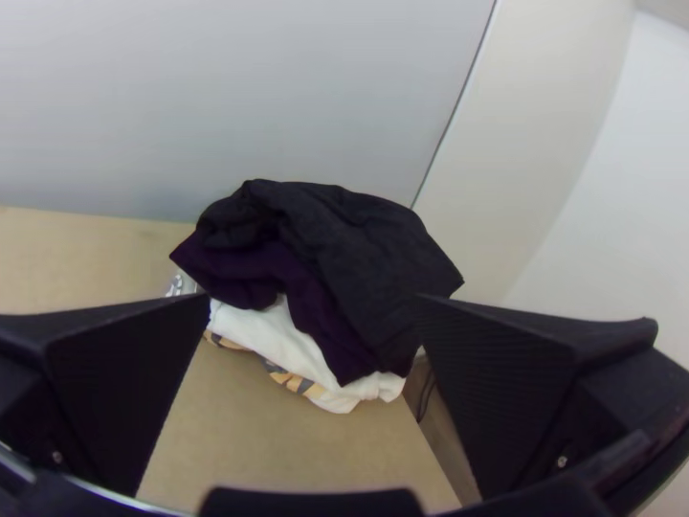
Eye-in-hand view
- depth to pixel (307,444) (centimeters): 30.7
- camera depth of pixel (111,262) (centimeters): 37.8
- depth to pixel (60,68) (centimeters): 29.2
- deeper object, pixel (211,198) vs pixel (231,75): pixel (211,198)
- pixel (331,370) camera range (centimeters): 30.3
